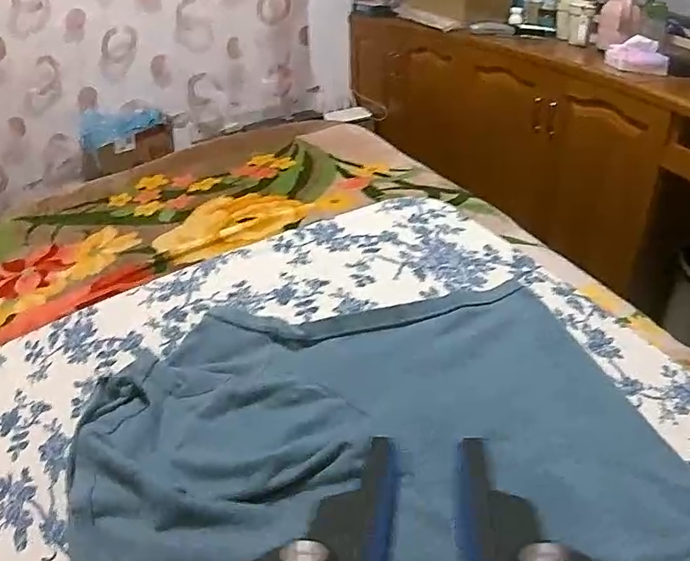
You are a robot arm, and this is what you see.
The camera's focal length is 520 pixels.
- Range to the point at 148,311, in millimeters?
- 388 millimeters.
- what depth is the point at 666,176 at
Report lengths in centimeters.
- 113 centimeters.
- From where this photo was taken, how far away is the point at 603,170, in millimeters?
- 1276 millimeters.
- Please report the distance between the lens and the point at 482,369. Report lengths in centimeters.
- 31 centimeters.
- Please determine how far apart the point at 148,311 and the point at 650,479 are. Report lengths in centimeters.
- 36 centimeters.
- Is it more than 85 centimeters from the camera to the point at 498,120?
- Yes.
